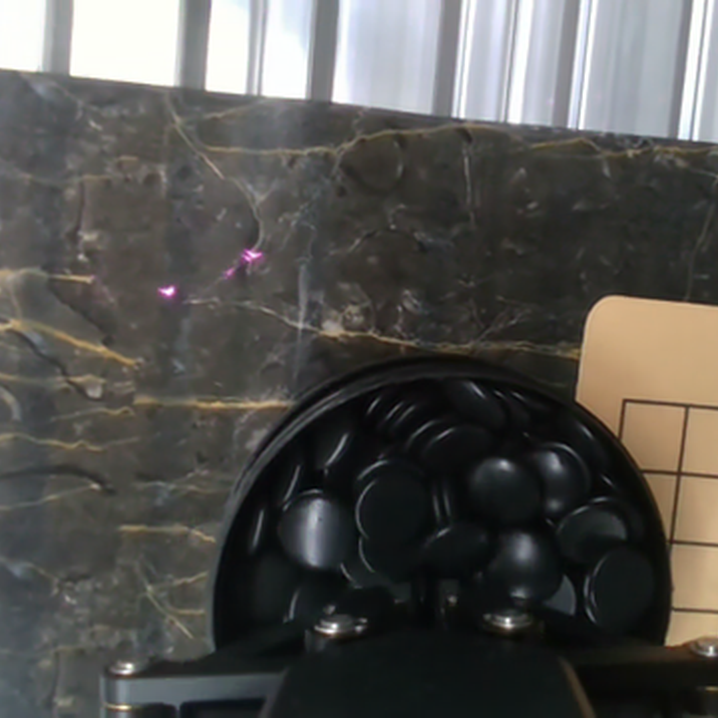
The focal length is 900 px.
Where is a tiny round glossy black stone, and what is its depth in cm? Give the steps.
Location: (318, 527)
Opposite edges: (283, 514), (351, 548)
Size in the image = √((351 − 283)² + (548 − 514)²) = 76 px
Physical size ≈ 2.1 cm
Distance from the camera = focal length × physical size ÷ size in the image = 900 × 2.1 ÷ 76 = 24.9 cm
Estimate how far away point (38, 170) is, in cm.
27.3
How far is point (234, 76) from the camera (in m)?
0.280
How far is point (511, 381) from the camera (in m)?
0.246
